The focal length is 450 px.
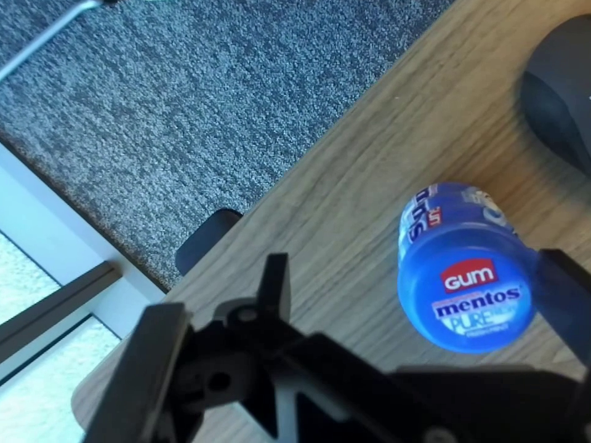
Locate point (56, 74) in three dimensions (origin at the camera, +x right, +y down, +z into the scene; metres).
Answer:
(-0.560, -0.346, 1.114)

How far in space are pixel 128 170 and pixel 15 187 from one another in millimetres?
319

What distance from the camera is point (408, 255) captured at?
0.18 metres

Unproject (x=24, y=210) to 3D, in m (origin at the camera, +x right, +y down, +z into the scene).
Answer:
(-0.699, -0.028, 1.235)

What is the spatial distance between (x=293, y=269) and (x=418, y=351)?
97 millimetres

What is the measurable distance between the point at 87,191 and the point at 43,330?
0.38 metres

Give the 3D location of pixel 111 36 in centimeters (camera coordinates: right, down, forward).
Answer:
(-41.3, -41.7, 105.5)

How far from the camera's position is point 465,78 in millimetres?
235

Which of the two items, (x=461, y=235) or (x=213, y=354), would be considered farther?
(x=461, y=235)

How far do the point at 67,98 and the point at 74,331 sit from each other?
2.003 feet

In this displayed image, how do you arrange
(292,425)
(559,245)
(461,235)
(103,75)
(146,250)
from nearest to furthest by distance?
1. (292,425)
2. (461,235)
3. (559,245)
4. (103,75)
5. (146,250)

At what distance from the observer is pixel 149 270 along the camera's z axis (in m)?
1.23

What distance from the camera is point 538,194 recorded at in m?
0.24

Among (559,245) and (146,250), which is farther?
(146,250)

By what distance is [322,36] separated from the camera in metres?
0.95

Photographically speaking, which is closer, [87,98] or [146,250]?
[87,98]

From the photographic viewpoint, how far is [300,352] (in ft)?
0.30

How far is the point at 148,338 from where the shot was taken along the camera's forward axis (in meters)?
0.11

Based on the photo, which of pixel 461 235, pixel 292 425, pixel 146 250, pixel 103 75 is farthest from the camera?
pixel 146 250

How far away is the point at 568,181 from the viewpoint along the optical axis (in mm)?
236

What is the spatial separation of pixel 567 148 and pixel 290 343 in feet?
0.62

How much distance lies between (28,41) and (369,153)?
1.14 metres

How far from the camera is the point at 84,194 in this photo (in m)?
1.20
